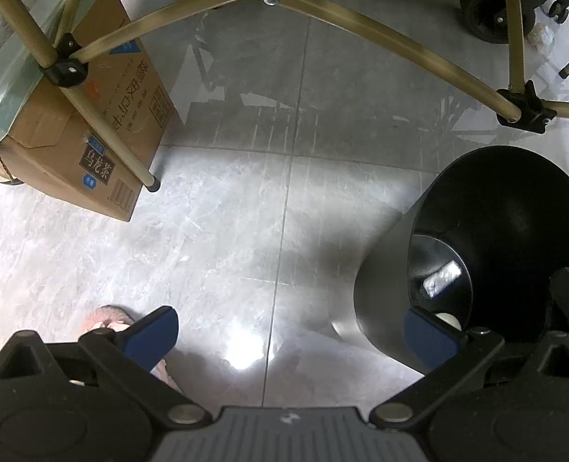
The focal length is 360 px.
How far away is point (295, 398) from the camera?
1.543 ft

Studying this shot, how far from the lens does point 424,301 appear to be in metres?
0.495

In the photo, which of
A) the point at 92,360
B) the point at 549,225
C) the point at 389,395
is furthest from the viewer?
the point at 389,395

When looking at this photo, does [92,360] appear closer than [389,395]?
Yes

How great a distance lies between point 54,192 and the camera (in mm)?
456

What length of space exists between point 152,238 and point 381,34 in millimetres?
455

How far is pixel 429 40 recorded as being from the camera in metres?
0.612

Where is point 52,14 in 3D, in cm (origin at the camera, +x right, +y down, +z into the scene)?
(-21.9, -20.0, 23.1)

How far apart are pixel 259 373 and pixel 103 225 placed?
1.125 feet

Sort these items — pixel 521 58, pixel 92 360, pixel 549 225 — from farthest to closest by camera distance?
pixel 549 225 > pixel 521 58 > pixel 92 360

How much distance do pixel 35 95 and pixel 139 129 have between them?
232mm

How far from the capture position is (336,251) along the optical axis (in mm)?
518

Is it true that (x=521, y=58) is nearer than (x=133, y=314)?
Yes

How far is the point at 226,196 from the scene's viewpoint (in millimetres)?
541

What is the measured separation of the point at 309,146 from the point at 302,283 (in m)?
0.218

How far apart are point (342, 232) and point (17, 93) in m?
0.454

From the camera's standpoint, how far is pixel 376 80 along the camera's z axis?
586mm

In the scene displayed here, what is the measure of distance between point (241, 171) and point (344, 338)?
0.977 feet

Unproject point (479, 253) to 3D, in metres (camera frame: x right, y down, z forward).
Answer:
(0.283, 0.033, 0.461)

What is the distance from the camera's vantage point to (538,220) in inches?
12.22

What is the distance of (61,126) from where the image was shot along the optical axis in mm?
308

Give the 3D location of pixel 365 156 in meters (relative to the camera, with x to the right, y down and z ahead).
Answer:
(0.130, -0.120, 0.552)

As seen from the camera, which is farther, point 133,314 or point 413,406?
point 133,314
